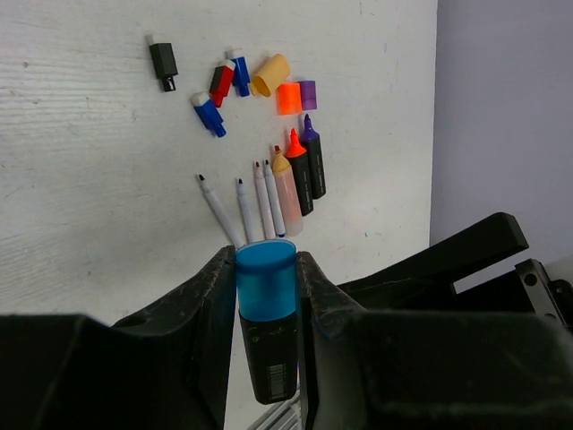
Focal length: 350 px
(1) Find the distance between the spot at (51,35) and the camera. In cm, please.
Solution: 21.2
(2) Does the camera see the spot at (524,359) from a shorter distance than the spot at (122,127)? Write 1 for yes and 0 for no.
Solution: 1
(3) Distance from camera to the blue cap at (266,285): does it exceed 10 cm? Write 1 for yes and 0 for no.
Solution: 1
(4) How much more depth does the spot at (548,77) have than the spot at (38,204)? In cm, please.
Solution: 36.9
(5) What's the camera's distance to the spot at (122,37)? In cm, please.
Solution: 24.3
(6) In this picture, how far from the camera is the spot at (77,181)? In cm, please.
Solution: 23.5
